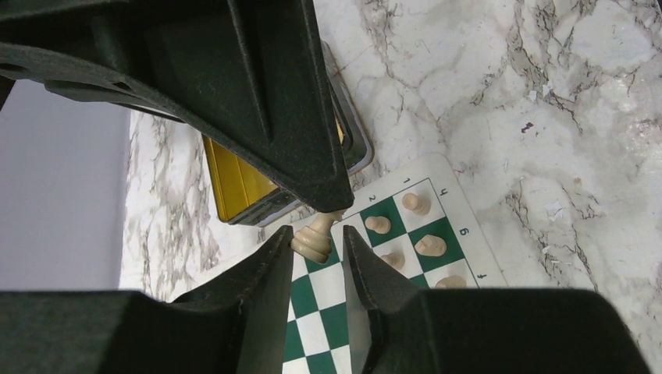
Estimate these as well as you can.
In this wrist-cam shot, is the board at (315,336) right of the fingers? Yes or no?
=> No.
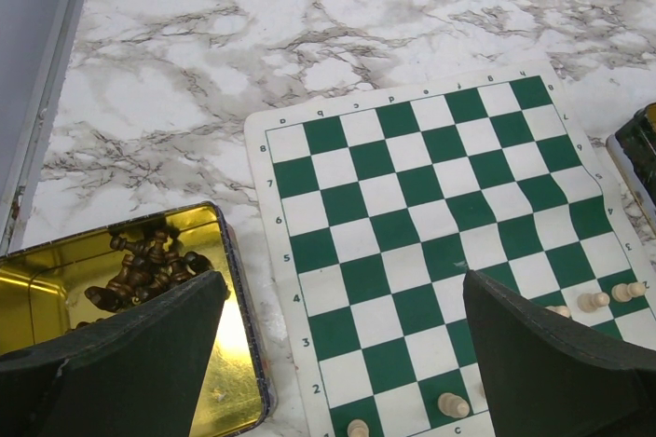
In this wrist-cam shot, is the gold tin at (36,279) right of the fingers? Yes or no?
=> No.
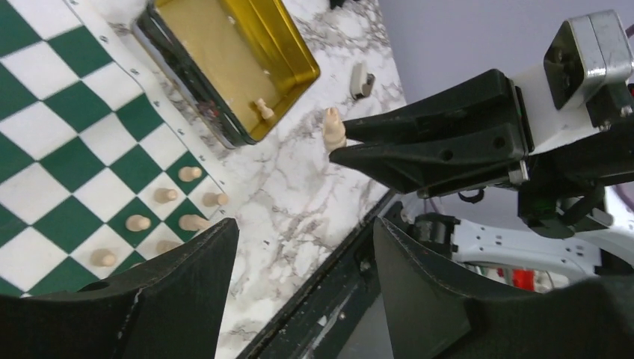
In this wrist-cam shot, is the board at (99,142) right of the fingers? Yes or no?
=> No.
